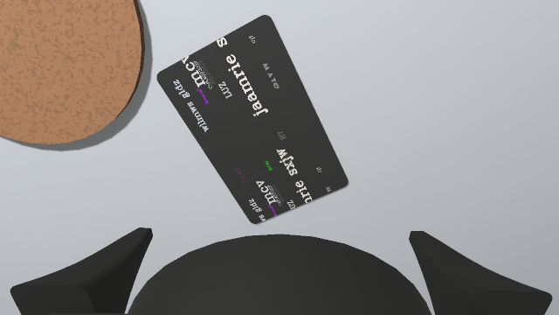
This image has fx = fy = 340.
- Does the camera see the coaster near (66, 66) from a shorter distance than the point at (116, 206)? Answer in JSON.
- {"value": true}
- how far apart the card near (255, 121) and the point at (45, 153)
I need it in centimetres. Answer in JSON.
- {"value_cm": 9.9}
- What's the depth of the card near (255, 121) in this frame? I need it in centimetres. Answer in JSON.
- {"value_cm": 14.9}
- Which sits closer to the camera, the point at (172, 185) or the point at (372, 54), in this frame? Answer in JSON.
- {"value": "point at (372, 54)"}
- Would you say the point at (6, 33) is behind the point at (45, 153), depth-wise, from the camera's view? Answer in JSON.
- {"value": false}
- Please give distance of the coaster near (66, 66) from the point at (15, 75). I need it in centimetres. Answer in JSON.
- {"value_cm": 2.2}
